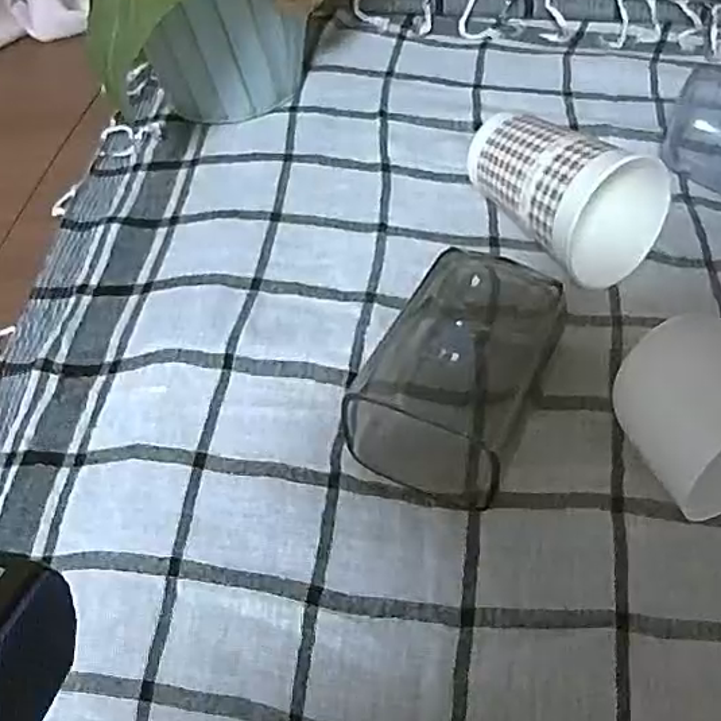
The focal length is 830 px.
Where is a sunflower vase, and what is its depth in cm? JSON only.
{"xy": [229, 24], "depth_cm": 45.9}
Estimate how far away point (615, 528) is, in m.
0.327
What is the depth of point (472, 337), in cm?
39.1
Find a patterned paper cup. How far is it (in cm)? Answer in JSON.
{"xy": [566, 197], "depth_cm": 37.9}
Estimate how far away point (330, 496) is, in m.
0.341
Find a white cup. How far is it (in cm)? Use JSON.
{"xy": [706, 415], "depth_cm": 29.4}
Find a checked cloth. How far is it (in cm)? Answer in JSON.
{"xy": [425, 710], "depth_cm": 28.0}
